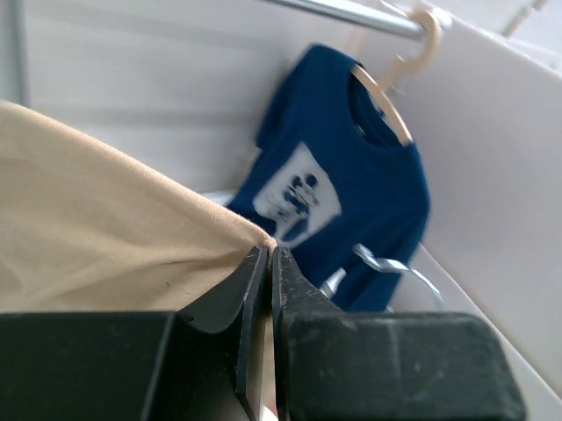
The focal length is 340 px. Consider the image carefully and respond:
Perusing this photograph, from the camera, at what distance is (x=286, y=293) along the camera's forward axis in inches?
3.57

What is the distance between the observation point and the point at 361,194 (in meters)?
0.554

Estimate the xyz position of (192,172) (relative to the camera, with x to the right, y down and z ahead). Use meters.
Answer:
(-0.204, -0.097, 0.771)

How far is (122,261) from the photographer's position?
0.165 metres

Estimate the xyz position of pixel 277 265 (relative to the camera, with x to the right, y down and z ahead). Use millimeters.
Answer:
(-2, 17, 117)

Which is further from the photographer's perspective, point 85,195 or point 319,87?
point 319,87

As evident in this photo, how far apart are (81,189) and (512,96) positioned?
25.20 inches

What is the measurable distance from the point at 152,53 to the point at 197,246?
49.0 cm

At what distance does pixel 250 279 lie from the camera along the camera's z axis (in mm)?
102

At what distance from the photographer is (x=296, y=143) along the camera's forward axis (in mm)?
677

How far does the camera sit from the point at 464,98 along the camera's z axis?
24.07 inches

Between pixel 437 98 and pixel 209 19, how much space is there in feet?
1.428

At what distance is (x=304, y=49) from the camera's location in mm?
707

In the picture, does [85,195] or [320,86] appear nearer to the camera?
[85,195]

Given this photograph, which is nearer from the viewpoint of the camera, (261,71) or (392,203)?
(392,203)

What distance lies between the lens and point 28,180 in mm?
165

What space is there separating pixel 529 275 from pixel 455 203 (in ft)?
0.572

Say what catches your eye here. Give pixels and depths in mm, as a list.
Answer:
- tan fabric (105, 229): 167 mm
